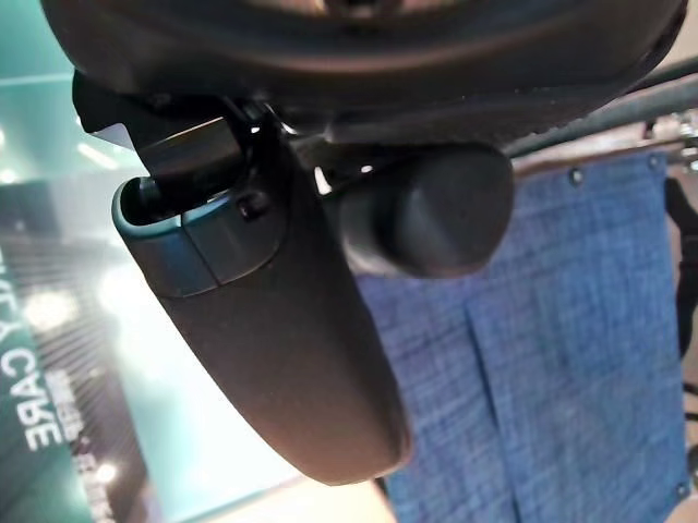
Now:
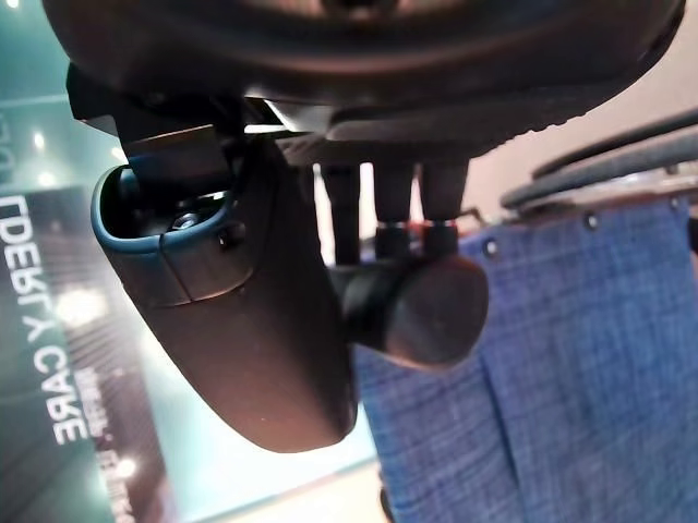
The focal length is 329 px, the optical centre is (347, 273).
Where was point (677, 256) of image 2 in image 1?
[653, 214]
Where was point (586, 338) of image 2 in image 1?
[565, 291]
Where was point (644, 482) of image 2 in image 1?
[613, 427]
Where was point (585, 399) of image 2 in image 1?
[562, 349]
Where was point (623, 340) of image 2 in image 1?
[599, 294]
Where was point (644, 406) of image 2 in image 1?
[616, 357]
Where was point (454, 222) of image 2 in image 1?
hidden
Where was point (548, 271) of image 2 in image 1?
[532, 226]
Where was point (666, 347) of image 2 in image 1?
[639, 300]
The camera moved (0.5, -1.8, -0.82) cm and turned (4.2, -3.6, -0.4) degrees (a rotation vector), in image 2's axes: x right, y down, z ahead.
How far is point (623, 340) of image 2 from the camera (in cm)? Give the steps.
Match in image 1: (599, 294)
Lens distortion: small
Without the rotation = (599, 294) rotated by (-4.2, 3.6, 0.4) degrees = (635, 322)
Disparity in y = 322 - 340 = -18 px
Pixels from centre = 322 - 273 = 49 px
Depth = (focal length × move down - pixels from centre × move ahead) / disparity = (329 × (-1.8) - 49 × (-0.82)) / (-18) = (-592.2 - (-40.18)) / (-18) = -552.02 / (-18) = 30.7 cm
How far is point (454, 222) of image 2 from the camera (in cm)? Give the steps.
Match in image 1: hidden, so can't triangulate
Estimated depth ≈ 14.1 cm
